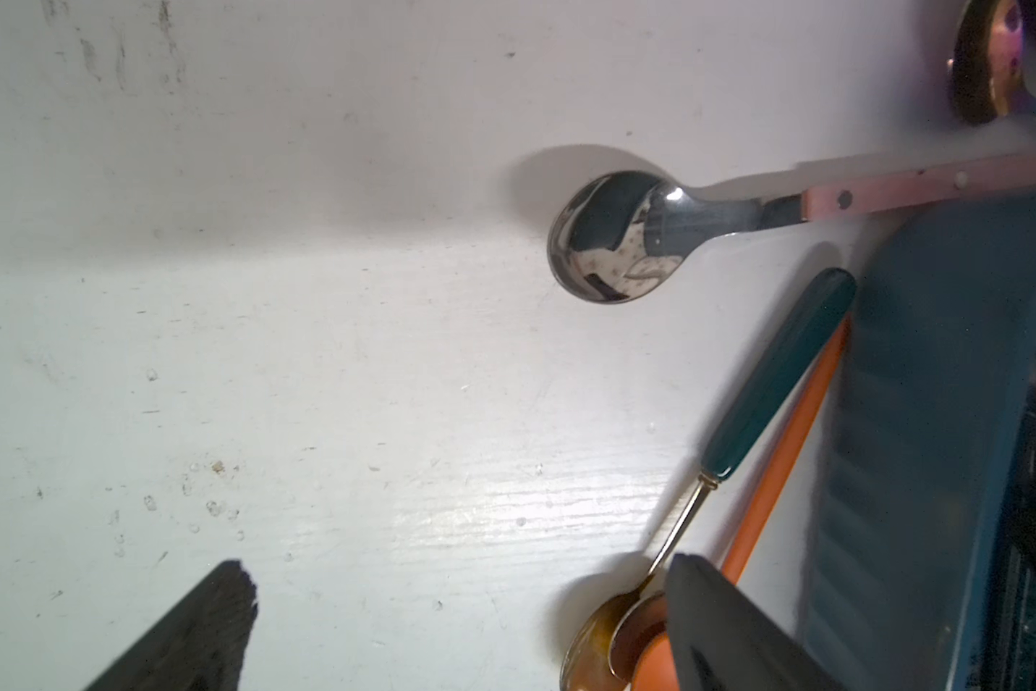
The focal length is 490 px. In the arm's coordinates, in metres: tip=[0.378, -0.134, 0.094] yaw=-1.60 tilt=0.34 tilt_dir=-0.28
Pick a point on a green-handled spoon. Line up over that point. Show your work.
Green-handled spoon: pixel (591, 687)
Where the gripper would land: (447, 417)
Error right in the picture ~ 0.057 m
Error up in the picture ~ -0.105 m
Picture right, in the arm's axes = (cos(yaw), sin(yaw)) = (cos(-1.60), sin(-1.60)) = (-0.029, -1.000)
Picture up, in the arm's axes = (-sin(yaw), cos(yaw)) = (1.000, -0.029)
Move = error right * picture right + error up * picture up = 0.057 * (-0.029, -1.000) + (-0.105) * (1.000, -0.029) = (-0.107, -0.054) m
Target = tip + move = (0.378, -0.134) + (-0.107, -0.054) = (0.271, -0.188) m
Distance to move = sqrt((-0.107)**2 + (-0.054)**2) = 0.120 m
Already lined up (within 0.02 m)? 0.120 >= 0.02, so no
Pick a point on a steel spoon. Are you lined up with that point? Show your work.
Steel spoon: pixel (991, 92)
Where the gripper would land: (447, 417)
Error right in the picture ~ 0.186 m
Error up in the picture ~ 0.107 m
Picture right, in the arm's axes = (cos(yaw), sin(yaw)) = (cos(-1.60), sin(-1.60)) = (-0.029, -1.000)
Picture up, in the arm's axes = (-sin(yaw), cos(yaw)) = (1.000, -0.029)
Move = error right * picture right + error up * picture up = 0.186 * (-0.029, -1.000) + 0.107 * (1.000, -0.029) = (0.102, -0.189) m
Target = tip + move = (0.378, -0.134) + (0.102, -0.189) = (0.480, -0.323) m
Distance to move = sqrt(0.102**2 + (-0.189)**2) = 0.215 m
Lined up (within 0.02 m)? 0.215 >= 0.02, so no
